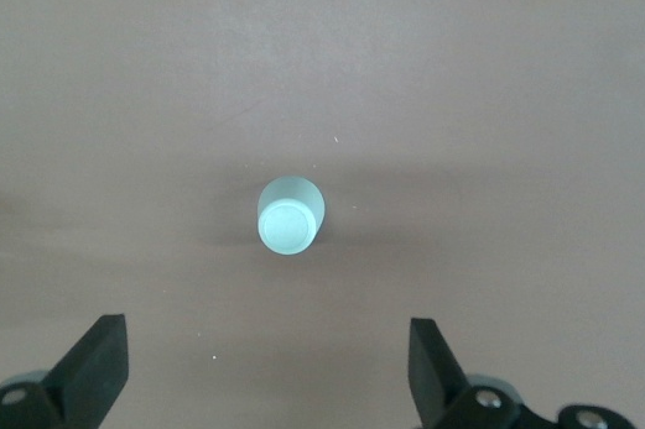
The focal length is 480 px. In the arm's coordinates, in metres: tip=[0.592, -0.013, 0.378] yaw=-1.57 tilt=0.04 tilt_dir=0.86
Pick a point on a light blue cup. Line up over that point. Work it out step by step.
Light blue cup: at (292, 202)
Spot straight below the gripper: (302, 179)
Offset right in the image ≈ -0.008 m
Offset up in the image ≈ -0.012 m
Image right, in the arm's axes = (cos(yaw), sin(yaw)) = (cos(-1.57), sin(-1.57)) = (0.001, -1.000)
Image up, in the arm's axes = (-sin(yaw), cos(yaw)) = (1.000, 0.001)
Move = offset right * image right + offset up * image up = -0.008 * (0.001, -1.000) + (-0.012) * (1.000, 0.001) = (-0.012, 0.008) m
New position = tip + move = (0.592, -0.013) + (-0.012, 0.008) = (0.580, -0.005) m
Length of the move = sqrt((-0.012)^2 + 0.008^2) = 0.014 m
Already lined up (within 0.02 m)? 0.014 < 0.02, so yes
